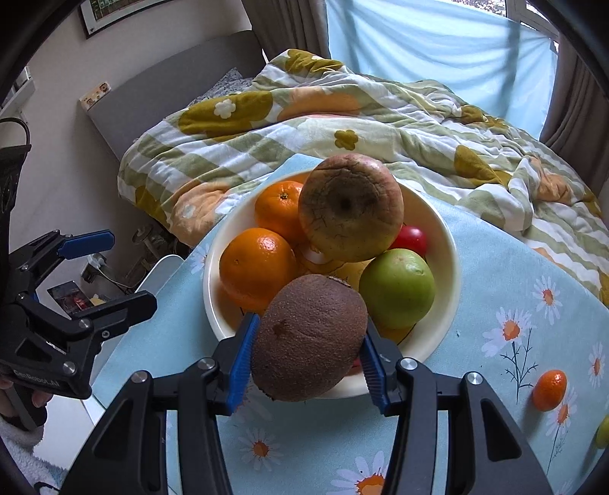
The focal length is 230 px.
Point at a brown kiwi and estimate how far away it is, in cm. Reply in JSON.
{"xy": [309, 336], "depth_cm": 9.1}
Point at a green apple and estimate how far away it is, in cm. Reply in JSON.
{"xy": [397, 287], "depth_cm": 13.2}
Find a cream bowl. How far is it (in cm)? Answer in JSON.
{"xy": [449, 243], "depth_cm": 15.6}
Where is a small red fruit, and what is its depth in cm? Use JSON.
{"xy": [411, 239], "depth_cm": 16.9}
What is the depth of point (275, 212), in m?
0.179
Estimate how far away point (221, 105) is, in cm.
63.4
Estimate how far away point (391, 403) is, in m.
0.061
